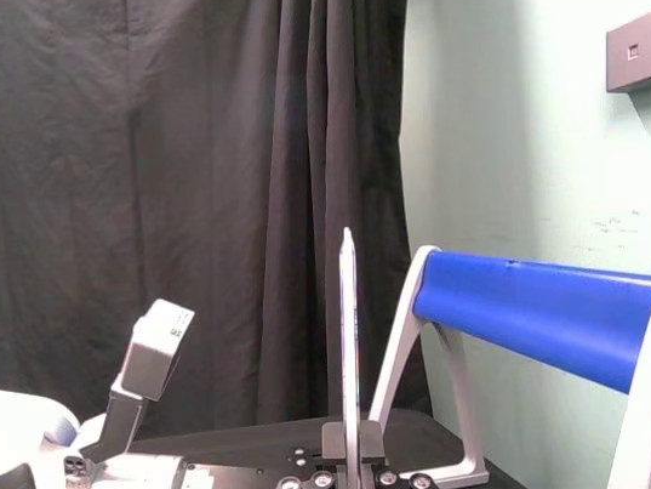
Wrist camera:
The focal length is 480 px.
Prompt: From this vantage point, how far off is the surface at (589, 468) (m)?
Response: Maybe 0.781 metres.

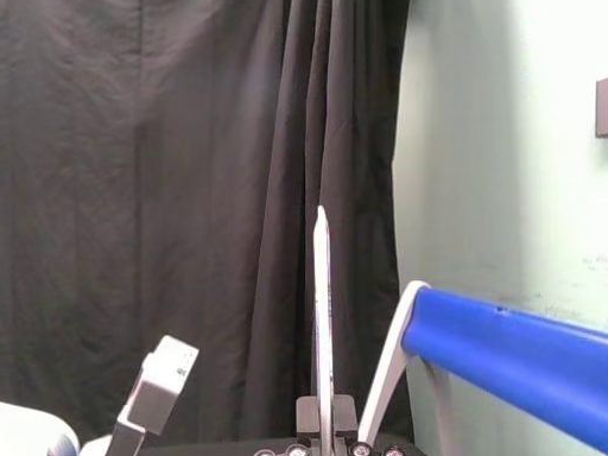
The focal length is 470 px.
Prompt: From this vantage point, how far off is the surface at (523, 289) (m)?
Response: Maybe 0.883 metres.

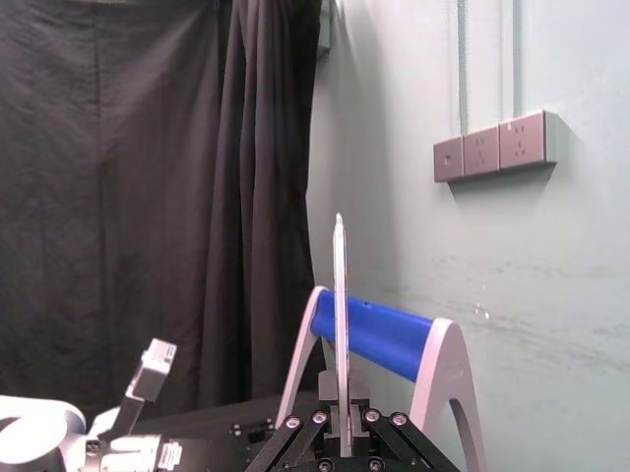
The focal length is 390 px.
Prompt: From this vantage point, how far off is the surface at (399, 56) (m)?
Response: Maybe 1.039 metres.

